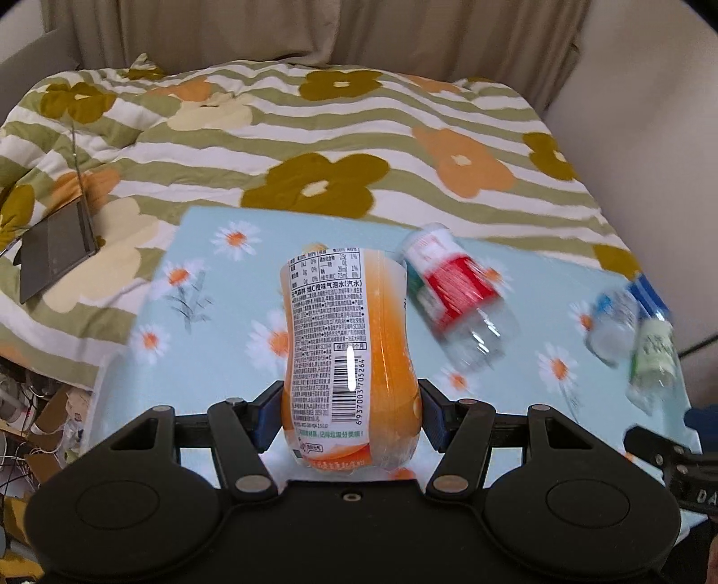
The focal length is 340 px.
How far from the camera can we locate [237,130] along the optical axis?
0.715m

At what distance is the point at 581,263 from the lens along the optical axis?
0.511 m

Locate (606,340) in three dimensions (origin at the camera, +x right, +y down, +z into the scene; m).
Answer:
(0.285, 0.032, 0.296)

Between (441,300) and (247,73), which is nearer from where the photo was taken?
(441,300)

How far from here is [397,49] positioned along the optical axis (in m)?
1.006

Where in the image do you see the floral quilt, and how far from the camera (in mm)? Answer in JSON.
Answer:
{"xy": [313, 135], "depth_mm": 742}

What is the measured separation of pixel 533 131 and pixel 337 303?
3.722ft

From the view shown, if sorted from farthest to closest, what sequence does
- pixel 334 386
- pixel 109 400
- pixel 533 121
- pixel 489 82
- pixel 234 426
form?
pixel 489 82 → pixel 533 121 → pixel 109 400 → pixel 334 386 → pixel 234 426

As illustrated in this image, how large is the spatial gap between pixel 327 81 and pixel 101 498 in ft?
3.781

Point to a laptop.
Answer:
(58, 247)

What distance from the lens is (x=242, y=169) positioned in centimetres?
66.4

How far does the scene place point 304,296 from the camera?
0.415 feet

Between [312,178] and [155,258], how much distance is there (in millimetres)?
349

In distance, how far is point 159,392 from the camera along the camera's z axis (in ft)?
0.803

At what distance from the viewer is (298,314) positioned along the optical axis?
127 millimetres

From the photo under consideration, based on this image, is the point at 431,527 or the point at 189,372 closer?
the point at 431,527

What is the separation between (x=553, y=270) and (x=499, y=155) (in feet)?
1.921

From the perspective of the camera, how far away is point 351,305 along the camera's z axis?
0.121 meters

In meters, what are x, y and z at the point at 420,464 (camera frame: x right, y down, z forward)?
(0.054, 0.121, 0.243)

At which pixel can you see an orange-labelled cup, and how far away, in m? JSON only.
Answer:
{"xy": [349, 351], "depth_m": 0.118}
